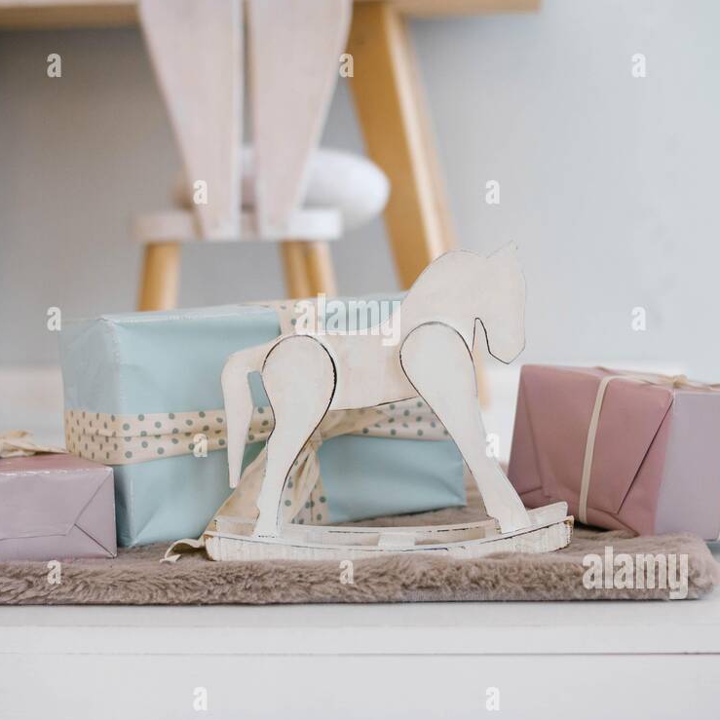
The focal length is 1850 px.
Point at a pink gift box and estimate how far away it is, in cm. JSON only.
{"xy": [656, 451], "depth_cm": 140.2}
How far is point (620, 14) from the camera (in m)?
2.47
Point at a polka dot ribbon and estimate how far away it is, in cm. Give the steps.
Position in the image: (211, 435)
Endpoints: (67, 443), (447, 435)
Size in the image = √((447 - 67)² + (443 - 435)²) = 380 px
True size ≈ 29.2 cm
Depth = focal length · true size / size in the image = 1850 · 29.2 / 380 = 142.2 cm
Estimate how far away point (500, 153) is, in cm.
250.2
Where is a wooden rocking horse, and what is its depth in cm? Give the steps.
Position in the image: (374, 383)
Endpoints: (208, 548), (521, 315)
Size in the image = √((521 - 208)² + (548 - 315)²) = 390 px
True size ≈ 28.5 cm
Depth = focal length · true size / size in the image = 1850 · 28.5 / 390 = 135.2 cm
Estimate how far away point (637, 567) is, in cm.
132.6
